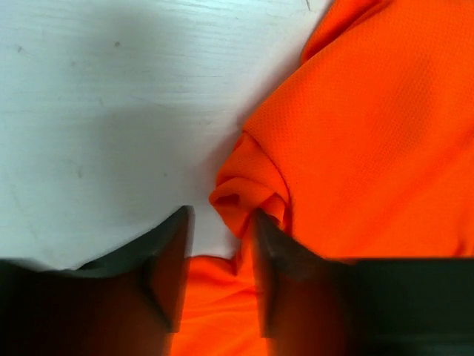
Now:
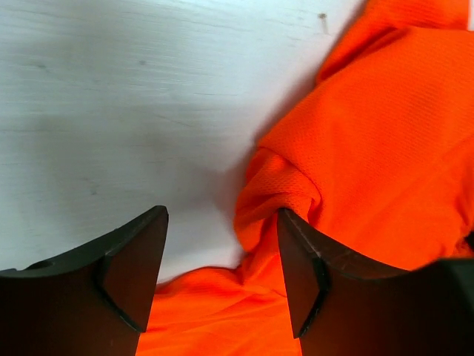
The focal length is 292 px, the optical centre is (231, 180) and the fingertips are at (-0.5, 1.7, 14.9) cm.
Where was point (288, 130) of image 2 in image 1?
[268, 116]
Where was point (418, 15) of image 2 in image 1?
out of view
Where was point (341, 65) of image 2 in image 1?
[328, 42]
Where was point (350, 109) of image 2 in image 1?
[335, 91]
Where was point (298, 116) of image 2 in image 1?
[280, 99]
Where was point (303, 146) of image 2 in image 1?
[282, 137]
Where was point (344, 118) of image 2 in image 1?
[328, 101]
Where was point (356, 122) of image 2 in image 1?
[341, 105]
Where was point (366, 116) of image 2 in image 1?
[352, 98]
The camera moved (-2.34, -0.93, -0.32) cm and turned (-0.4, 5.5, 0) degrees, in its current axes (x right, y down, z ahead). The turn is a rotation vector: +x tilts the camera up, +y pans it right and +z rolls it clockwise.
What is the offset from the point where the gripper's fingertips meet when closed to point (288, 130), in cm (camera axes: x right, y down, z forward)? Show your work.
Same point in image 1: (268, 116)
Lens distortion: small
Corrected for the turn = (268, 116) rotated by (0.4, -5.5, 0) degrees = (240, 114)
Parallax in x = 240 - 288 = -48 px
Pixels from centre = 240 - 231 = 9 px
Depth = (focal length × move right - pixels from centre × move ahead) / parallax = (292 × (-2.34) - 9 × (-0.32)) / (-48) = (-683.28 - (-2.88)) / (-48) = -680.4 / (-48) = 14.2 cm
Right of the camera = (x - centre x) × depth / focal length = (288 - 231) × 14.2 / 292 = 2.8 cm
Down from the camera = (y - centre y) × depth / focal length = (130 - 180) × 14.2 / 292 = -2.4 cm
Offset = (right, down, depth) - fingertips = (2.8, -2.4, 14.2) - (-0.5, 1.7, 14.9) = (3.3, -4.1, -0.7) cm
Is that point where the fingertips would close? no
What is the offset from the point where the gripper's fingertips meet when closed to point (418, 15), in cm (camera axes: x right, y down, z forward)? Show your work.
Same point in image 1: out of view, so can't triangulate
Depth by eye ≈ 14.8 cm
Right of the camera ≈ 9.6 cm
Down from the camera ≈ -8.5 cm
Offset = (right, down, depth) - fingertips = (9.6, -8.5, 14.8) - (-0.5, 1.7, 14.9) = (10.1, -10.2, -0.1) cm
Is that point where the fingertips would close? no
